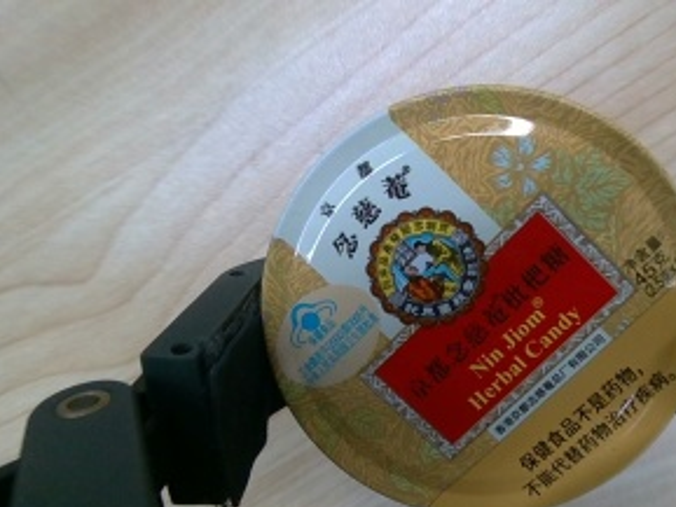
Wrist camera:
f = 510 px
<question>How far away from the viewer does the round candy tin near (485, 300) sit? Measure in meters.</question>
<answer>About 0.073 meters.</answer>
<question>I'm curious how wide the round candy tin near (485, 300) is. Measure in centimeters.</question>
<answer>The round candy tin near (485, 300): about 6.3 centimeters.</answer>
